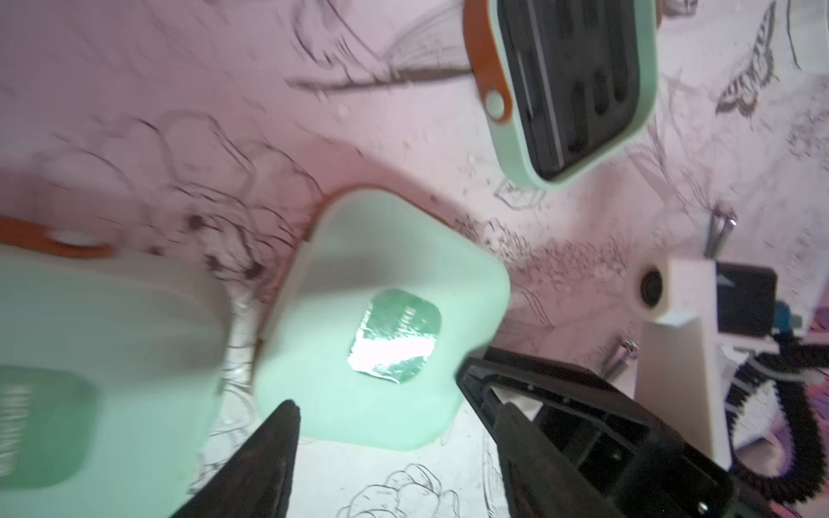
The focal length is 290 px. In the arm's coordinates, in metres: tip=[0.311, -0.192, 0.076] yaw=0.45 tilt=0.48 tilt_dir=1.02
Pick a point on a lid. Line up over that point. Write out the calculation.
Lid: at (393, 299)
Spot straight below the gripper: (367, 359)
Offset right in the picture ≈ 0.012 m
Offset up in the picture ≈ 0.025 m
Picture right, in the arm's axes = (cos(yaw), sin(yaw)) = (cos(0.45), sin(0.45)) = (0.900, 0.435)
Picture up, in the arm's axes = (-sin(yaw), cos(yaw)) = (-0.435, 0.900)
Move = offset right × picture right + offset up × picture up = 0.012 × (0.900, 0.435) + 0.025 × (-0.435, 0.900) = (0.000, 0.028) m
Target = tip + move = (0.311, -0.192) + (0.000, 0.028) = (0.311, -0.164) m
Distance to move = √(0.000² + 0.028²) = 0.028 m
Lined up before moving (within 0.02 m)? 0.028 ≥ 0.02, so no
